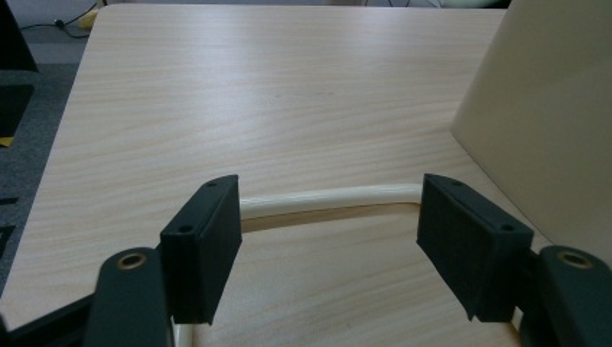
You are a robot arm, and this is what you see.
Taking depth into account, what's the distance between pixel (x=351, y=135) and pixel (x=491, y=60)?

108 millimetres

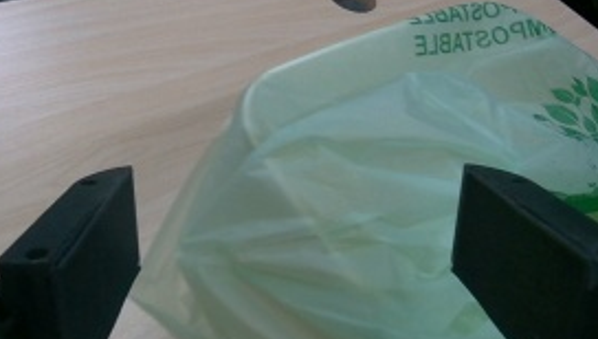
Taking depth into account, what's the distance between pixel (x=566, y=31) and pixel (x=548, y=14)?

28 millimetres

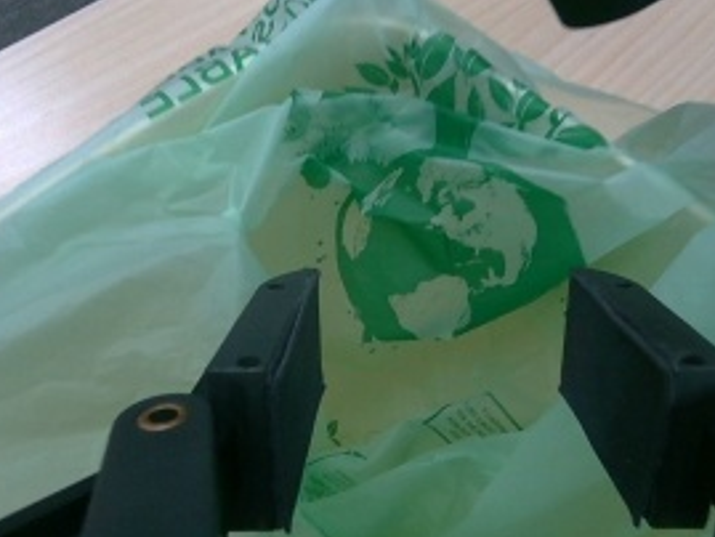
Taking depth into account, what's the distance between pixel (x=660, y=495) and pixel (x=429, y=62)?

101 millimetres

